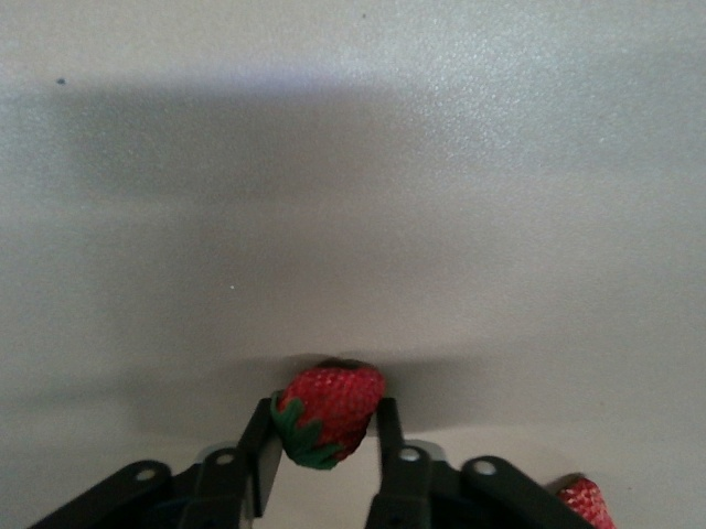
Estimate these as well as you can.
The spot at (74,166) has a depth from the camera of 12.7 cm.
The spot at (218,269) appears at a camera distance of 13.9 cm.
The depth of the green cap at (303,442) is 13.6 cm.
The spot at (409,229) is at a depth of 13.6 cm.
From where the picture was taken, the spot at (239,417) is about 15.8 cm away.
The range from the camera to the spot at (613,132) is 12.7 cm.
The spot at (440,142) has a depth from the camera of 12.7 cm.
